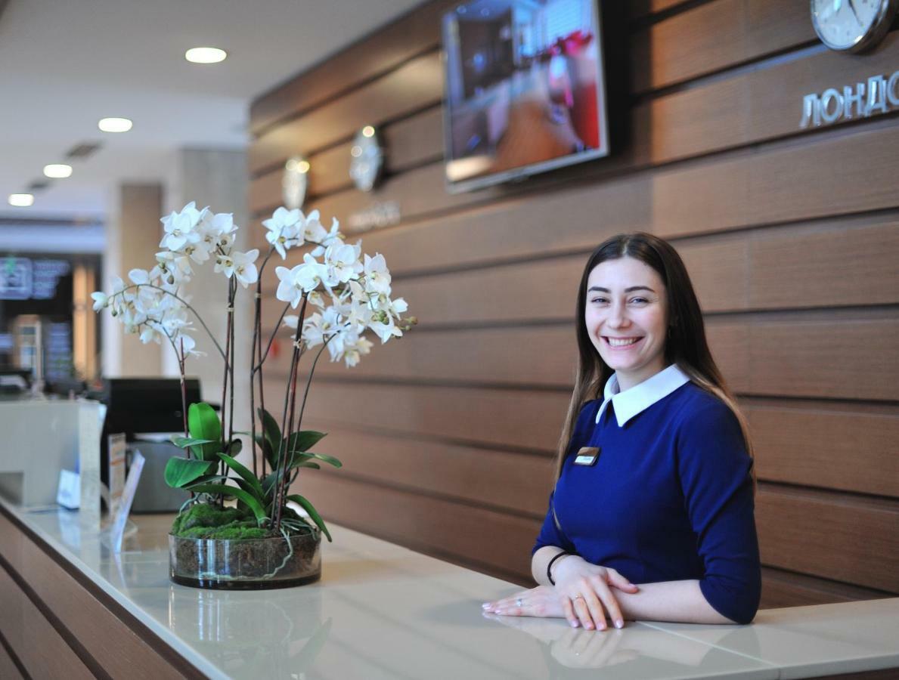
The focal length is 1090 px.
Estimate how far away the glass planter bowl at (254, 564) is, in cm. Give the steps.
Edge pixels: (169, 563), (321, 559)
Physical size ≈ 26.5 cm
Size in the image = √((321 − 169)² + (563 − 559)²) = 152 px
Distance = focal length × physical size ÷ size in the image = 1090 × 26.5 ÷ 152 = 190.0 cm
